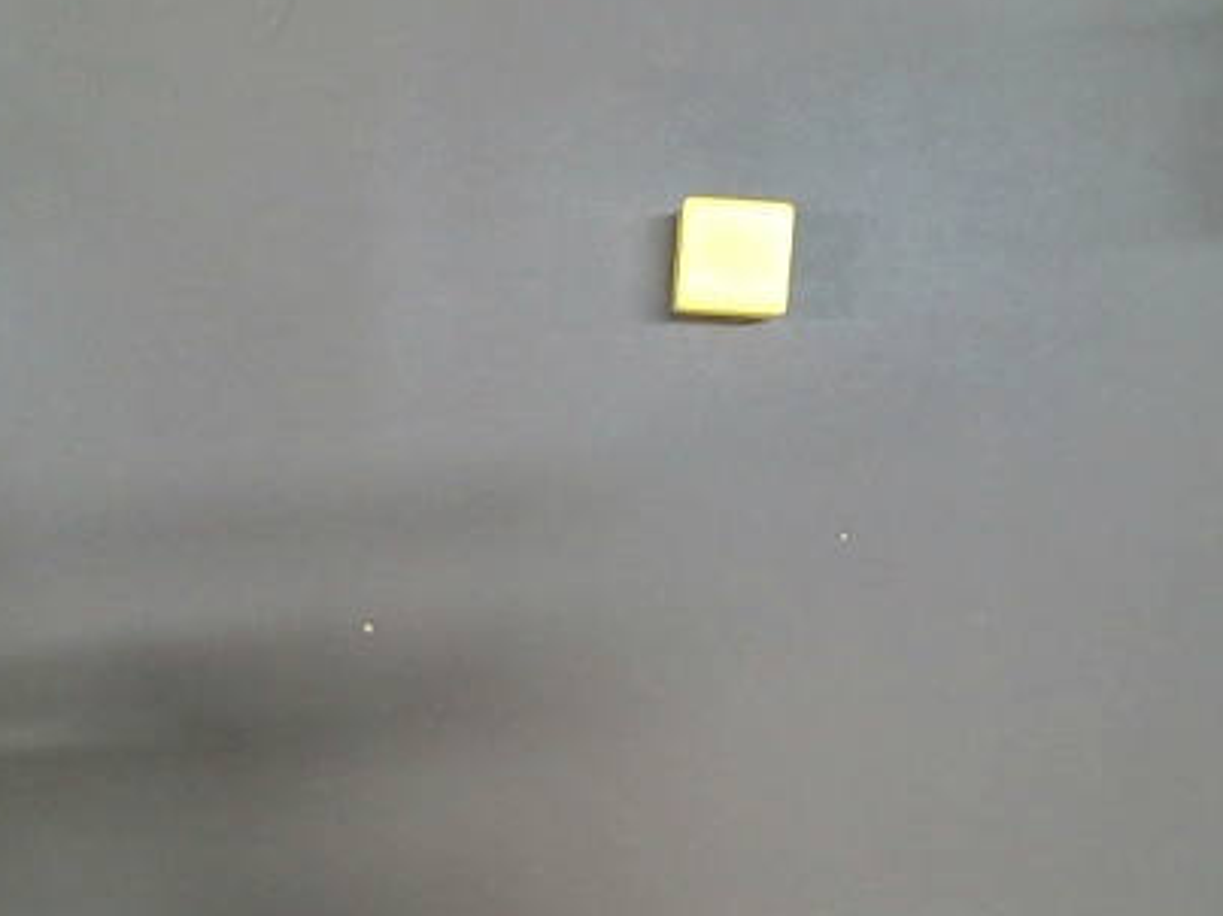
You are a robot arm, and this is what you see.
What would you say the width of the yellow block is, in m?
approx. 0.051 meters
